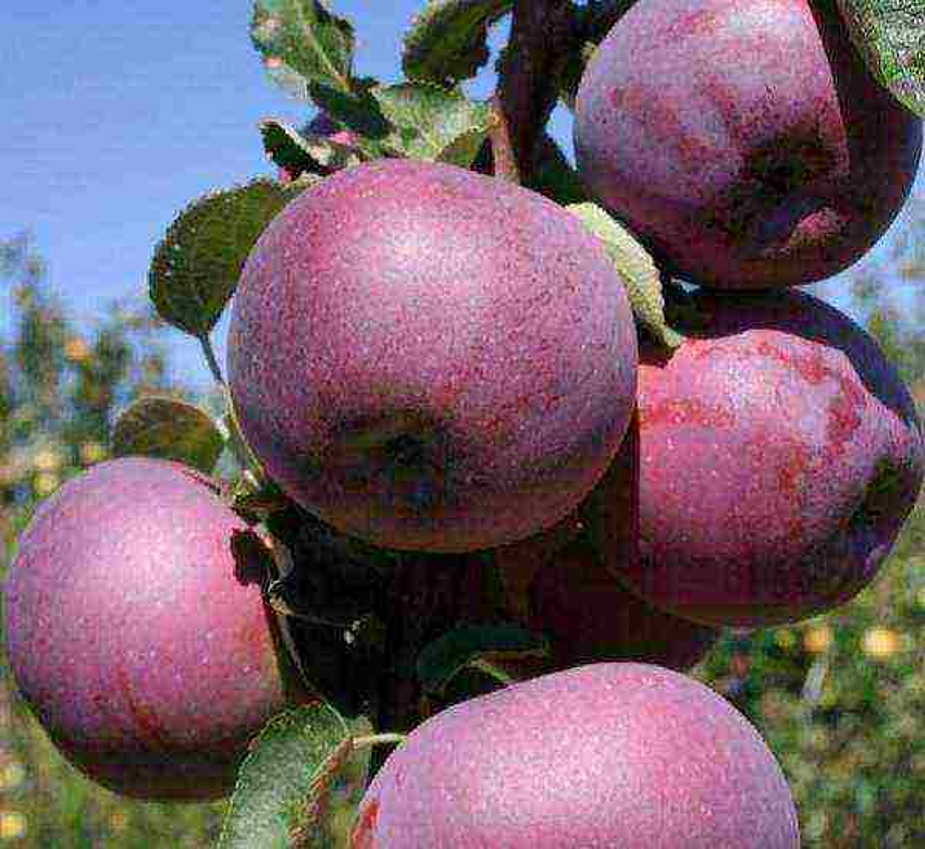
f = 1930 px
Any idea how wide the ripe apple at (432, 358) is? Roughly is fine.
about 8 centimetres
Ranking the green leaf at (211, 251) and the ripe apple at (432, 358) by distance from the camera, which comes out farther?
the green leaf
